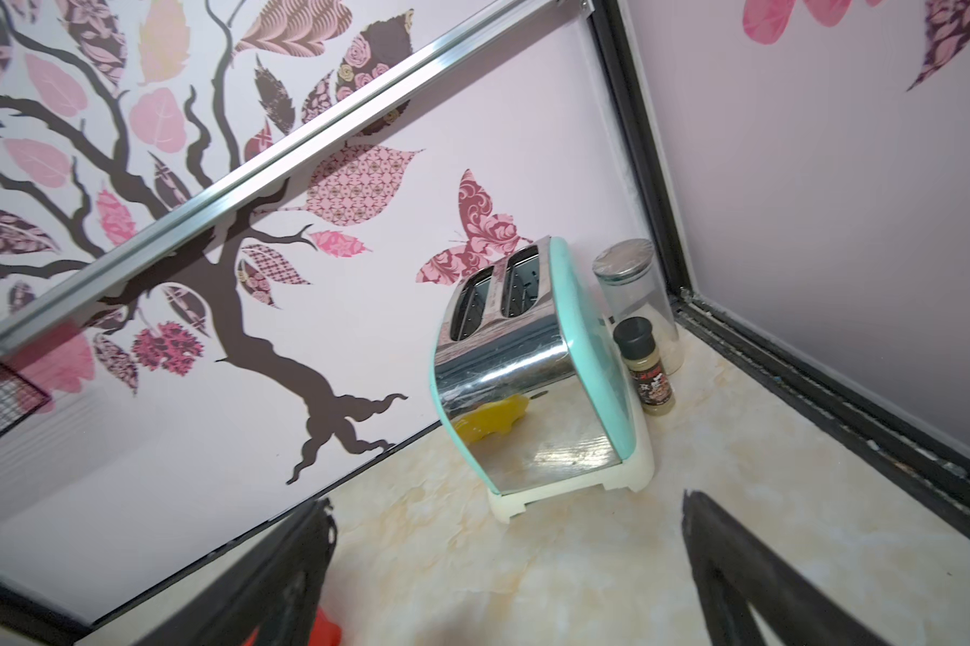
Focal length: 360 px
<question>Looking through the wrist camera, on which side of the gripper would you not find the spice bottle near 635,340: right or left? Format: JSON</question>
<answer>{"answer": "left"}</answer>
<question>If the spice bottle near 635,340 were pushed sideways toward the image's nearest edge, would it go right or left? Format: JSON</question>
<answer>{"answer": "right"}</answer>
